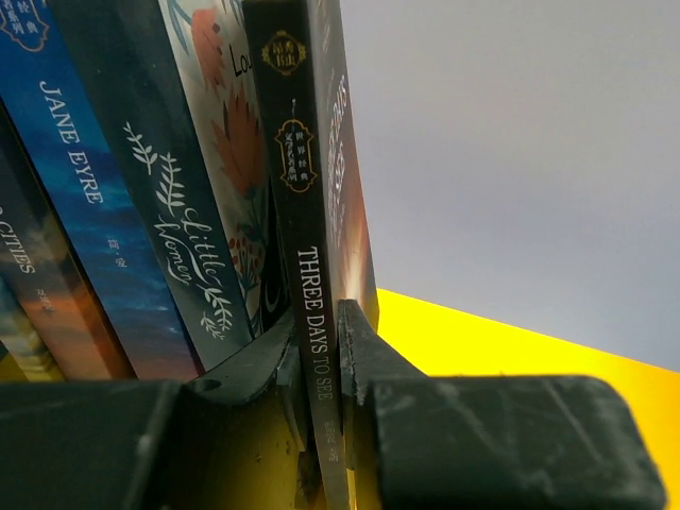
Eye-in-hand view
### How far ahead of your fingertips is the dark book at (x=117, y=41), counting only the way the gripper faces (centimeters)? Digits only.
0.7

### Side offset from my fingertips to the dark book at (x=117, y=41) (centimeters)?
left by 4.1

